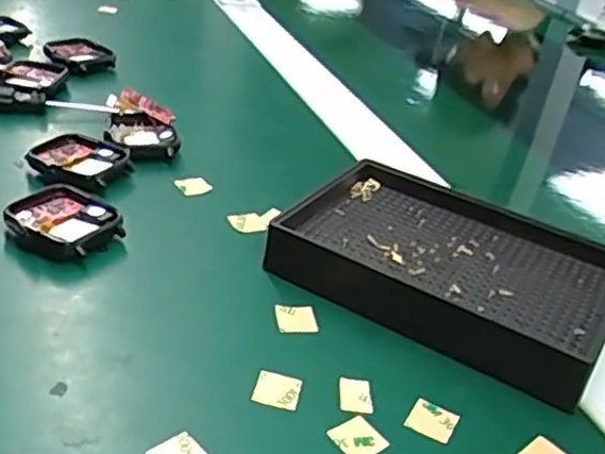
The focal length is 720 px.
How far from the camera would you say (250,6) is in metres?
0.678

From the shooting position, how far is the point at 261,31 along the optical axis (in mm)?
676

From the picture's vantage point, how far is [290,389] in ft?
0.817

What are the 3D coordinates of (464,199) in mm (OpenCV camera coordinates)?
(78, -13, 348)

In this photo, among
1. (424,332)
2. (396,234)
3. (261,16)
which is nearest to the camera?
(424,332)

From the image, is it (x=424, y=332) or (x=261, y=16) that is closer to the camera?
(x=424, y=332)

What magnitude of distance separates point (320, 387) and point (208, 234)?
0.372ft

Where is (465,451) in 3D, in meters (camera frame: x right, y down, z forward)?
(0.054, 0.074, 0.237)

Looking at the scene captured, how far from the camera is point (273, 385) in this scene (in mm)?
250

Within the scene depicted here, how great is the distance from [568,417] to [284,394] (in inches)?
4.01

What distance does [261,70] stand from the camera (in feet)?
1.810

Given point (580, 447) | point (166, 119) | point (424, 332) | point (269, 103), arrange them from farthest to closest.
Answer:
point (269, 103) → point (166, 119) → point (424, 332) → point (580, 447)

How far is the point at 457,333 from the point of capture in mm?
271

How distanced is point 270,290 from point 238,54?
1.087 ft

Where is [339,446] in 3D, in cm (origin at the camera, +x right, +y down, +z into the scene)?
(1.2, 7.1, 23.3)

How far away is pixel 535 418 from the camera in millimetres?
254

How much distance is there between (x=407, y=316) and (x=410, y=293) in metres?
0.010

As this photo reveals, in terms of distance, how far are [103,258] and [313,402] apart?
11.5 cm

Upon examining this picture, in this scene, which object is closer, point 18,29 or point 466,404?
point 466,404

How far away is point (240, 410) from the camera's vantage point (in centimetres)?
24.3

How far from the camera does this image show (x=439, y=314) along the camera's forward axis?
27.0 centimetres

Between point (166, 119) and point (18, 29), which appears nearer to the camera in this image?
point (166, 119)

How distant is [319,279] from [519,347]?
0.275 ft
